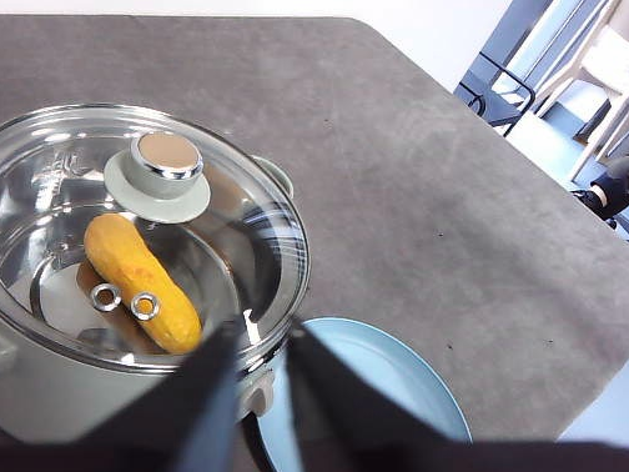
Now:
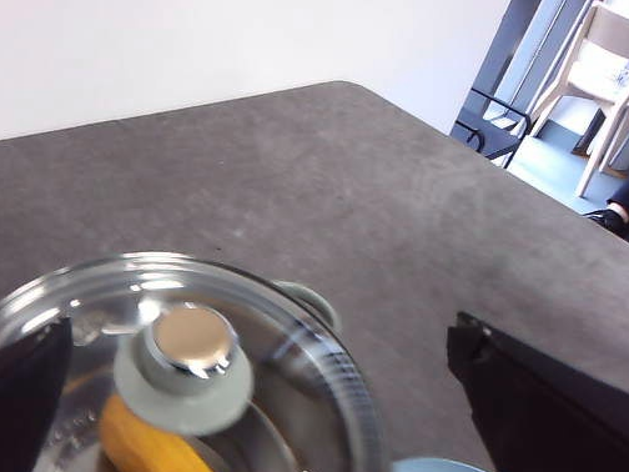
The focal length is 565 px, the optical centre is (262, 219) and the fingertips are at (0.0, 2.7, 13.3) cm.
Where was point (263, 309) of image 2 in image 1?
[231, 169]
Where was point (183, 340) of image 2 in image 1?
[161, 154]
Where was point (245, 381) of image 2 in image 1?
[204, 198]
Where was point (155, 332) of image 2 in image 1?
[139, 142]
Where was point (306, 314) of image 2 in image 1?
[266, 177]
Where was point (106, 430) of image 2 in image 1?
[91, 237]
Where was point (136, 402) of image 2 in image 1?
[119, 194]
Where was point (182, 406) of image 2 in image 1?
[152, 202]
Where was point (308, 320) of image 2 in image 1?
[266, 182]
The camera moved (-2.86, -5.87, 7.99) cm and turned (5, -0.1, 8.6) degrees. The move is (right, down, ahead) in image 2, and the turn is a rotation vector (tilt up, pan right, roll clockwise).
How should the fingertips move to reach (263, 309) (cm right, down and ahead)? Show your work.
Same point in image 1: (231, 169)
Lens distortion: small
Without the rotation = (231, 169) rotated by (-5, 0.1, -8.6) degrees = (229, 223)
Disparity in y = 223 - 309 = -86 px
Pixels from centre = 223 - 219 = 4 px
Depth = (focal length * move down - pixels from centre * move ahead) / disparity = (565 * (-5.87) - 4 * 7.99) / (-86) = (-3316.55 - 31.96) / (-86) = -3348.51 / (-86) = 38.9 cm
Right of the camera = (x - centre x) * depth / focal length = (263 - 262) * 38.9 / 565 = 0.1 cm
Down from the camera = (y - centre y) * depth / focal length = (309 - 219) * 38.9 / 565 = 6.2 cm
Offset = (right, down, depth) - fingertips = (0.1, 6.2, 38.9) - (0.0, 2.7, 13.3) = (0.1, 3.5, 25.6) cm
Would the fingertips close on that exact spot? no
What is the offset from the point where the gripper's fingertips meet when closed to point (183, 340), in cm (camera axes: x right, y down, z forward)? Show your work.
Same point in image 1: (161, 154)
Lens distortion: small
Without the rotation = (161, 154) rotated by (-5, 0.1, -8.6) degrees = (158, 219)
Disparity in y = 219 - 340 = -121 px
Pixels from centre = 219 - 219 = 0 px
Depth = (focal length * move down - pixels from centre * move ahead) / disparity = (565 * (-5.87) - 0 * 7.99) / (-121) = (-3316.55 - 0) / (-121) = -3316.55 / (-121) = 27.4 cm
Right of the camera = (x - centre x) * depth / focal length = (183 - 262) * 27.4 / 565 = -3.8 cm
Down from the camera = (y - centre y) * depth / focal length = (340 - 219) * 27.4 / 565 = 5.9 cm
Offset = (right, down, depth) - fingertips = (-3.8, 5.9, 27.4) - (0.0, 2.7, 13.3) = (-3.8, 3.2, 14.1) cm
Would the fingertips close on that exact spot? no
